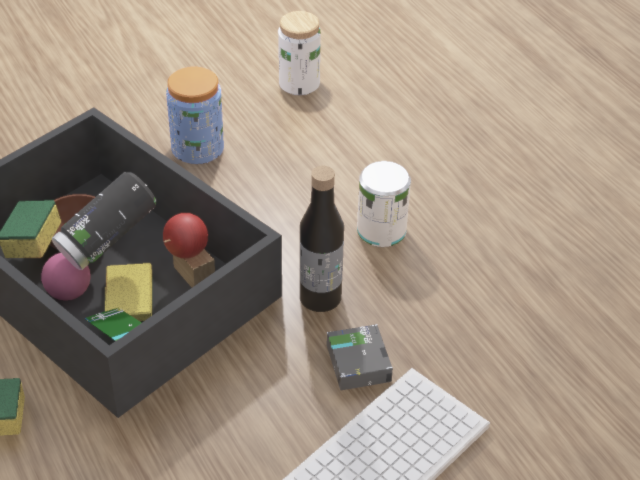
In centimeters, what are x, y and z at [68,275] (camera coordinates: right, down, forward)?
(-34.4, 4.9, 162.4)

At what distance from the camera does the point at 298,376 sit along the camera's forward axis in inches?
62.19

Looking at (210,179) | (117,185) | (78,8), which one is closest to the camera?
(117,185)

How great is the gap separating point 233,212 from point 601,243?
55.7 centimetres

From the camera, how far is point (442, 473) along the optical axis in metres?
1.472

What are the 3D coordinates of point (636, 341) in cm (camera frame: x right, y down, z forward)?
(43.5, 13.9, 163.3)

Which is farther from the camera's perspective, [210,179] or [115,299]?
[210,179]

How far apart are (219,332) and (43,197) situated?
38.6 centimetres

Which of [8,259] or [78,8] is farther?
[78,8]

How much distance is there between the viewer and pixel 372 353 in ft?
5.159

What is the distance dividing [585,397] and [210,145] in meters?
0.699

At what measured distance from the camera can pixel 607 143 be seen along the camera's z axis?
6.364 ft

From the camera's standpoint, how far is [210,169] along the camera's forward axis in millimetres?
1879

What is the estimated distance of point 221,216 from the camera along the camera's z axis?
5.455ft

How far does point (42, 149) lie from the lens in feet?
5.708

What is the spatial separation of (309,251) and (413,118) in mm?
480

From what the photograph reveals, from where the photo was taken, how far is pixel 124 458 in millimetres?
1481
